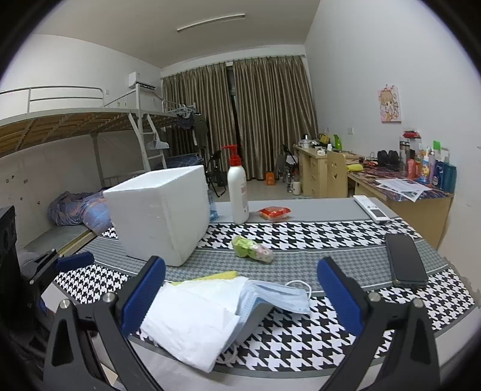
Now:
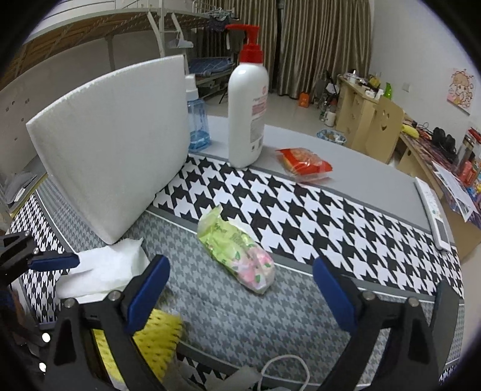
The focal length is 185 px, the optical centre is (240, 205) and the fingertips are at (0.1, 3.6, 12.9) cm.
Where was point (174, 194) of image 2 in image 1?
[209, 240]
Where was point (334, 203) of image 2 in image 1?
[295, 225]
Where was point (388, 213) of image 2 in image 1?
[332, 220]
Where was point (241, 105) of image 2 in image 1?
[236, 189]
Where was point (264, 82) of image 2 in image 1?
[244, 174]
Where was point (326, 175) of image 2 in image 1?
[288, 215]
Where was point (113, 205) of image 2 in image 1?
[184, 242]
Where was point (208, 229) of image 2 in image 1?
[237, 240]
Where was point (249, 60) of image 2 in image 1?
[235, 164]
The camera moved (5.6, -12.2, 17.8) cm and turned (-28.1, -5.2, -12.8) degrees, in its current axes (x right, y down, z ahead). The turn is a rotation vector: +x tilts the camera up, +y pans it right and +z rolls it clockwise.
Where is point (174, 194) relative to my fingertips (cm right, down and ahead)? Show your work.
Match in image 1: (209, 240)
Lens distortion: small
Corrected for the turn = (209, 240) rotated by (28.1, 5.2, 12.8) degrees = (229, 142)
Shift in x = 229 − 174 = 55 px
Pixels from centre = 229 − 240 = -11 px
Depth = (focal length × move right − pixels from centre × move ahead) ÷ shift = (185 × 5.6 − (-11) × 17.8) ÷ 55 = (1036 − (-195.8)) ÷ 55 = 1231.8 ÷ 55 = 22.4 cm
Right of the camera ≈ -8.4 cm
Down from the camera ≈ -1.4 cm
Offset = (right, down, depth) − fingertips = (-8.4, -1.4, 22.4) − (0.1, 3.6, 12.9) = (-8.5, -5.0, 9.5) cm
Would the fingertips close on that exact spot? no
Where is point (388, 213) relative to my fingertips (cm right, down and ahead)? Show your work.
Match in image 1: (332, 220)
Lens distortion: too large to triangulate
Depth ≈ 21.7 cm
Right of the camera ≈ 22.8 cm
Down from the camera ≈ 1.3 cm
Offset = (right, down, depth) − fingertips = (22.8, 1.3, 21.7) − (0.1, 3.6, 12.9) = (22.7, -2.3, 8.8) cm
Would the fingertips close on that exact spot? no
